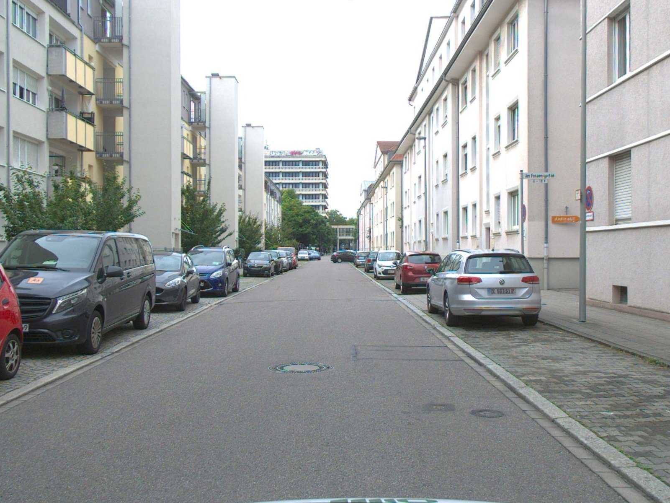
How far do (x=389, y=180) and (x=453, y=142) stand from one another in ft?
143

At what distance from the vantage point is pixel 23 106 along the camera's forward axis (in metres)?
28.1

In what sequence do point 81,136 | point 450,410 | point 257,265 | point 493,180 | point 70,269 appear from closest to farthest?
point 450,410 → point 70,269 → point 493,180 → point 81,136 → point 257,265

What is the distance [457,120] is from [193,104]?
34652 millimetres

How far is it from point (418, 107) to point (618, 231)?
36912 mm

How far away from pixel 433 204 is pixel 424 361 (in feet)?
110

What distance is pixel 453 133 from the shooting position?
35.7 meters

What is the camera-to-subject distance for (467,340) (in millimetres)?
11063

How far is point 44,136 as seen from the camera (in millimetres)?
30170

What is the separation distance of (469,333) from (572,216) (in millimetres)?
12358

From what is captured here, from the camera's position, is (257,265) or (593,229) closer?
(593,229)

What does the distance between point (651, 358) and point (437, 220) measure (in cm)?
3261

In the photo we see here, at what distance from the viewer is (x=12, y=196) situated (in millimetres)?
23393

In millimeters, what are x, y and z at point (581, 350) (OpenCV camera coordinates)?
(3638, 1384, 9906)

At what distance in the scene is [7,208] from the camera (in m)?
22.7

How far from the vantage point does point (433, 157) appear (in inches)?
1656

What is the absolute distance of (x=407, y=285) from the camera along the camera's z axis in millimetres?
23763

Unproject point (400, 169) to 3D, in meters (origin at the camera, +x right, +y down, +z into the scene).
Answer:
(6.88, -8.20, 70.43)

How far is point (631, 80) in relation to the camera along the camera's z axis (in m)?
14.2

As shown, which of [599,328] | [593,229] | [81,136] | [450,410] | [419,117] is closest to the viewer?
[450,410]

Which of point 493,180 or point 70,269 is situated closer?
point 70,269

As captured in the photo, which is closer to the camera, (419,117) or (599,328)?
(599,328)

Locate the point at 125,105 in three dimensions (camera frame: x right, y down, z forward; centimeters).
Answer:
(-1129, -748, 3659)
